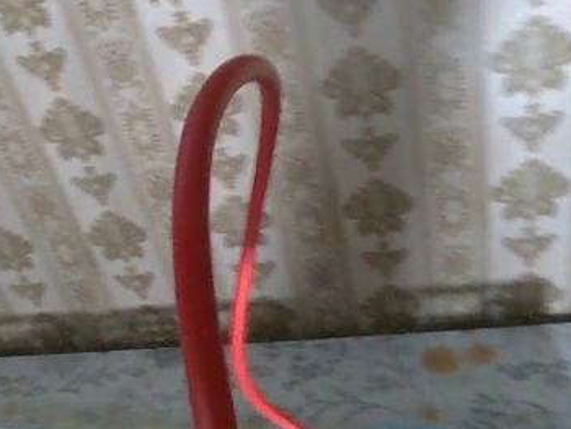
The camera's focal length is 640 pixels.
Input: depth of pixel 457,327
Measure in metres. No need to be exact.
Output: 0.72 m
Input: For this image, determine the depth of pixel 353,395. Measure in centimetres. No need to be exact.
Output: 66 cm
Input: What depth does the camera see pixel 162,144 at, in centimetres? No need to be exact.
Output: 62 cm
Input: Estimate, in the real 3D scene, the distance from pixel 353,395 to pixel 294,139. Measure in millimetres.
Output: 268 mm
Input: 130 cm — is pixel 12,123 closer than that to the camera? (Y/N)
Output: Y
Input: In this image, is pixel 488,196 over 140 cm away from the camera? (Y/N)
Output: N
